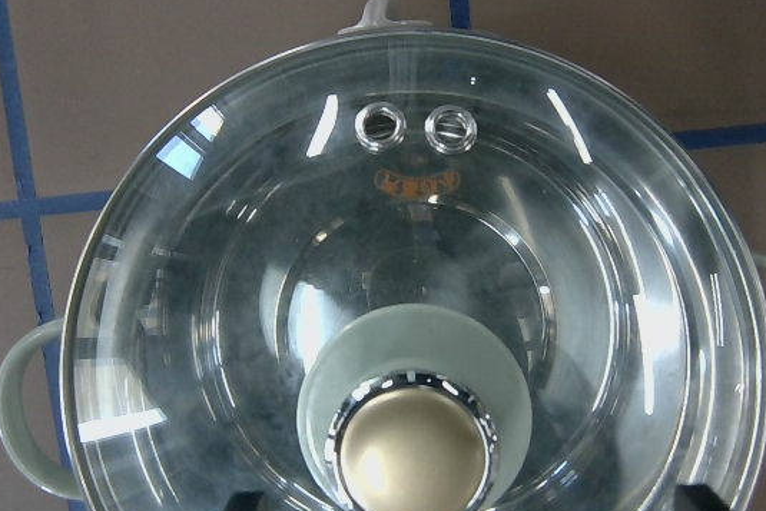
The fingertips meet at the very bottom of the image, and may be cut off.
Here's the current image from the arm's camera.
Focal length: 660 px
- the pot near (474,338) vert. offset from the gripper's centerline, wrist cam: Up 3.3 centimetres
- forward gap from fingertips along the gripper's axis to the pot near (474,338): 3.0 centimetres
